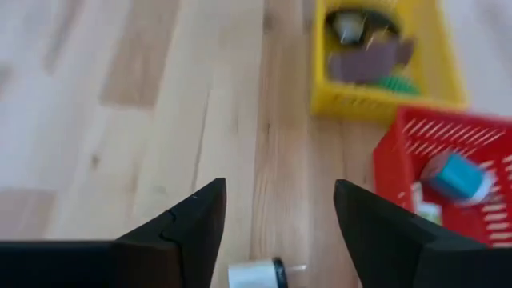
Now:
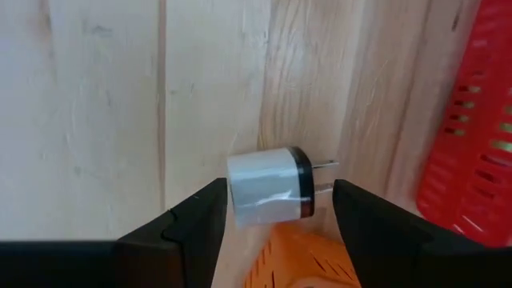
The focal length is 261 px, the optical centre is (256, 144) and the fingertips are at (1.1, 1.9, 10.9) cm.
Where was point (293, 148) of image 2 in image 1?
[274, 259]
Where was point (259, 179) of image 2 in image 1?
[249, 282]
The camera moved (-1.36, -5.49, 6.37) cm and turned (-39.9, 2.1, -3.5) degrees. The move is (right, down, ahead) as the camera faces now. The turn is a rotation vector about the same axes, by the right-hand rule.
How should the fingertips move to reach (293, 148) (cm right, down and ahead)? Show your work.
Match in image 1: (274, 259)
Lens distortion: small
With the camera's turn undone = (274, 259) rotated by (39.9, -2.1, 3.5) degrees = (262, 69)
Shift in y = 69 - 148 = -79 px
Pixels from centre = 69 - 144 = -75 px
Depth = (focal length * move down - pixels from centre * move ahead) / shift = (261 * (-5.49) - (-75) * 6.37) / (-79) = (-1432.89 - (-477.75)) / (-79) = -955.14 / (-79) = 12.1 cm
Right of the camera = (x - centre x) * depth / focal length = (293 - 256) * 12.1 / 261 = 1.7 cm
Down from the camera = (y - centre y) * depth / focal length = (148 - 144) * 12.1 / 261 = 0.2 cm
Offset = (right, down, depth) - fingertips = (1.7, 0.2, 12.1) - (1.1, 1.9, 10.9) = (0.6, -1.7, 1.2) cm
Between the fingers? no
